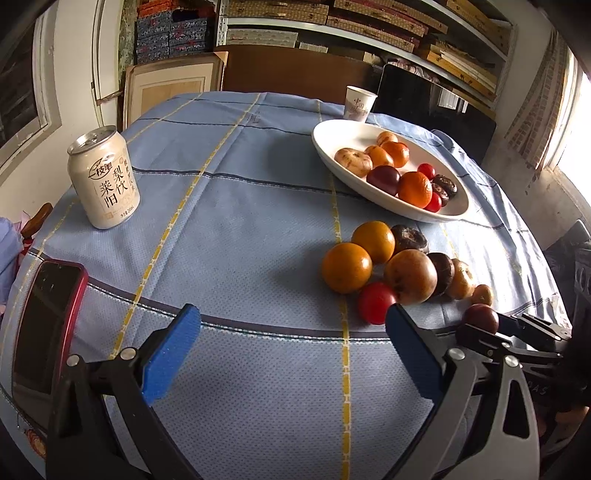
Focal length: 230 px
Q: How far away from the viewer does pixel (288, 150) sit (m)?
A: 0.307 metres
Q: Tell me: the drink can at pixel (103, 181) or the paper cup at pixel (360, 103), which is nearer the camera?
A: the drink can
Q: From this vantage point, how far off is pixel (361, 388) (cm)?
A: 12.3 centimetres
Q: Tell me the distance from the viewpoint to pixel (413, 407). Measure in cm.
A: 11.2 centimetres
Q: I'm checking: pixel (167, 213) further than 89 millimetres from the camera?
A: yep
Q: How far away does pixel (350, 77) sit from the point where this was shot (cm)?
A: 98.8 centimetres
